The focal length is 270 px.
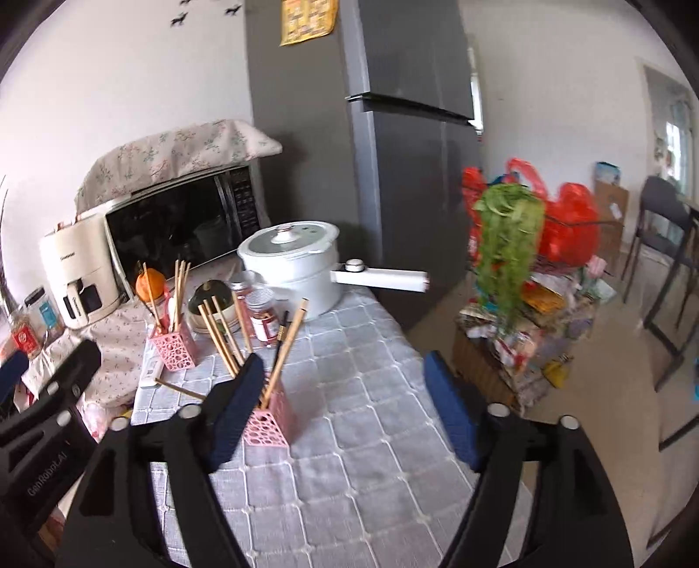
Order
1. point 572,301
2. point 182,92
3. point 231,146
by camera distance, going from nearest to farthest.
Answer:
point 572,301, point 231,146, point 182,92

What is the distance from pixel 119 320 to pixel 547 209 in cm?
103.3

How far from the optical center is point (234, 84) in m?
0.789

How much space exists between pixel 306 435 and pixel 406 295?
63.3 cm

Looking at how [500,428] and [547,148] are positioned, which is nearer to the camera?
[500,428]

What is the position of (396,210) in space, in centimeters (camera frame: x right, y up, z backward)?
(14.8, 22.1, -73.0)

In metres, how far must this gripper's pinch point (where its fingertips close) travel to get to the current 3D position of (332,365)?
0.380

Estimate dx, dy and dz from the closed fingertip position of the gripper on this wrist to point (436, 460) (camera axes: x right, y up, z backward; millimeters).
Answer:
(124, -197, -167)

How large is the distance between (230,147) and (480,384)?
0.929 meters

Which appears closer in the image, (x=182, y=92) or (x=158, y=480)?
(x=158, y=480)

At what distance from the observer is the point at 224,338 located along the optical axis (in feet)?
1.172

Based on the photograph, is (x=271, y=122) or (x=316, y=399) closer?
(x=316, y=399)

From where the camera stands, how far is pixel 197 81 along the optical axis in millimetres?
693

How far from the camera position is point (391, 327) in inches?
22.45

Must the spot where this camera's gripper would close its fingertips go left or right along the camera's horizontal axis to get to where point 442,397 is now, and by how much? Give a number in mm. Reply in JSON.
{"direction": "right", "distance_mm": 35}

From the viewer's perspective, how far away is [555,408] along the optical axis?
58.0cm

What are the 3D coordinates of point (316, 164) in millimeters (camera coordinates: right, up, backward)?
(-84, 379, -759)

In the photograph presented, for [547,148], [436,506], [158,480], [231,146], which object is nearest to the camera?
[436,506]

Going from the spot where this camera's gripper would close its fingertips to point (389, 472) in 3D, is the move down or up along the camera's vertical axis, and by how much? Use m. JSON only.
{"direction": "down", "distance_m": 0.209}

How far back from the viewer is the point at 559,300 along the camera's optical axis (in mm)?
392

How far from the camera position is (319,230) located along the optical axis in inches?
24.84

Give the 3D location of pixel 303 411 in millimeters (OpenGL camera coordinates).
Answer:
(-67, -201, -407)

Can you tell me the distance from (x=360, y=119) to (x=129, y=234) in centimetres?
65.7

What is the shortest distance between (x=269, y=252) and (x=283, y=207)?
0.492 meters

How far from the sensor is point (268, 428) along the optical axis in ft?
1.068

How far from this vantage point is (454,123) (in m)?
0.853

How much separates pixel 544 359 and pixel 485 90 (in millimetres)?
2705
